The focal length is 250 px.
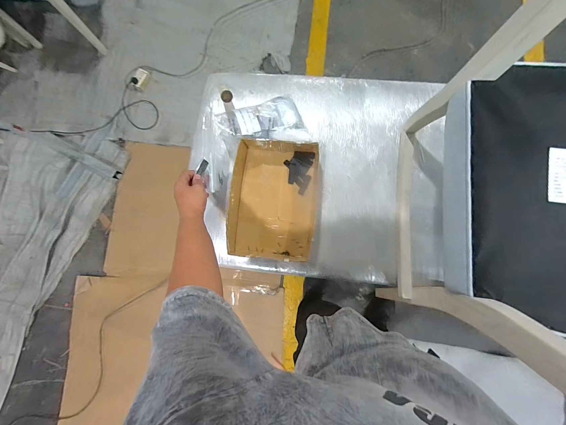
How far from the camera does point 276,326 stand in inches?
52.83

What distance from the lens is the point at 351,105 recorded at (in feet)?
2.431

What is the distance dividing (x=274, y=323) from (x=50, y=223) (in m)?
1.412

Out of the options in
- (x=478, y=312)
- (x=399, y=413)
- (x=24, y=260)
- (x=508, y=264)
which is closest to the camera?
(x=399, y=413)

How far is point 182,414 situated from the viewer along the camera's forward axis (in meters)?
0.195

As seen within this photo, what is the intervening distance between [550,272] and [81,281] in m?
1.950

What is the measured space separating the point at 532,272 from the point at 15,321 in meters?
2.331

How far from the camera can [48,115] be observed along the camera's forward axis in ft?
4.885

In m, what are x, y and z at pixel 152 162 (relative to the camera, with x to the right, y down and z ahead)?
(-0.802, -0.304, 1.530)

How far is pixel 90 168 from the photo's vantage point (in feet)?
4.830

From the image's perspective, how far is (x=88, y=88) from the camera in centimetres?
155.0

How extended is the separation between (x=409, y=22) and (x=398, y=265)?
173.8 centimetres

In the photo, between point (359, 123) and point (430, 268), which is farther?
point (359, 123)

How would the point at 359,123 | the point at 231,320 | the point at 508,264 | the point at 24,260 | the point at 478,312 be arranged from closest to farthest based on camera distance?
1. the point at 231,320
2. the point at 478,312
3. the point at 508,264
4. the point at 359,123
5. the point at 24,260

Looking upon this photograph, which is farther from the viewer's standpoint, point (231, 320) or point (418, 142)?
point (418, 142)

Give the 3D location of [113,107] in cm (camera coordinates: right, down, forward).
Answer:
(-104.9, -65.1, 153.9)

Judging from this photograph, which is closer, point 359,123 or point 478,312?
point 478,312

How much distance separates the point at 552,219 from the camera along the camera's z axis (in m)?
0.431

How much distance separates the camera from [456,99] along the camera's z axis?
490 mm

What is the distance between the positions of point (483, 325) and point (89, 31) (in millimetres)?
2289

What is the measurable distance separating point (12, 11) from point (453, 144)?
8.294ft

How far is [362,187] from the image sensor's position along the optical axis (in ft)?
2.296

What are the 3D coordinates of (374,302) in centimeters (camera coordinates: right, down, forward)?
(46.5, 45.3, 126.1)
